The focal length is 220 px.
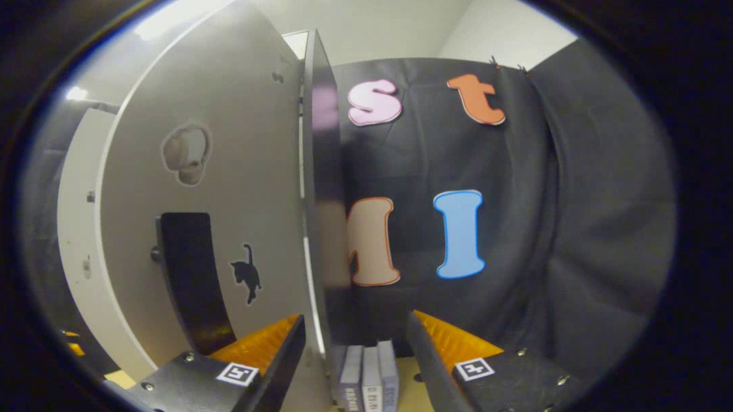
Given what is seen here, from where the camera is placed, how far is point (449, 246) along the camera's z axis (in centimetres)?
64.4

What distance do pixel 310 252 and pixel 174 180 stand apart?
210mm

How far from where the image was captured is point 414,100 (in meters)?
0.69

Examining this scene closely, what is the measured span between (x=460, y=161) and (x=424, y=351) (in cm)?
68.0

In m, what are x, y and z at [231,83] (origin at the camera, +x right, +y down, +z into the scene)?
(-0.124, -0.138, 0.146)

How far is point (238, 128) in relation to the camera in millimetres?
168

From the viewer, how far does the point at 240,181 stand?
0.17 meters

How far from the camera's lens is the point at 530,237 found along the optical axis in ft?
1.93

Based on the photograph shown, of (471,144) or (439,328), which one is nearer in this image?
(439,328)

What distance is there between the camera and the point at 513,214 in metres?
0.61

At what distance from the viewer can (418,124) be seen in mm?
679

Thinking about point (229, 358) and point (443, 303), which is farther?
point (443, 303)

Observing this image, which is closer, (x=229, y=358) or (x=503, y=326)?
(x=229, y=358)

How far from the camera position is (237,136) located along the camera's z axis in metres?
0.17

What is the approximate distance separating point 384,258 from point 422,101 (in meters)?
0.63

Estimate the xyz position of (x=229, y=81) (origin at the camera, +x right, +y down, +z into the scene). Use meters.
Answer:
(-0.124, -0.139, 0.141)

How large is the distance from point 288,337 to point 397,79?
900 millimetres

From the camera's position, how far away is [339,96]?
732 millimetres

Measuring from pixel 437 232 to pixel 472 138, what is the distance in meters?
0.39

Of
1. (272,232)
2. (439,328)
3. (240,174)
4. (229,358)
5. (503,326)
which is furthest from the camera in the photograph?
(503,326)

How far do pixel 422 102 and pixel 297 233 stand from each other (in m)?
0.68

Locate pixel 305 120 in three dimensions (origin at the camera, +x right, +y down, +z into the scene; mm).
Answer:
(-89, -149, 296)

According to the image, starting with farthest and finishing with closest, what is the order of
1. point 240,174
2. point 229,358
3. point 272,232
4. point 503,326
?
point 503,326, point 272,232, point 240,174, point 229,358
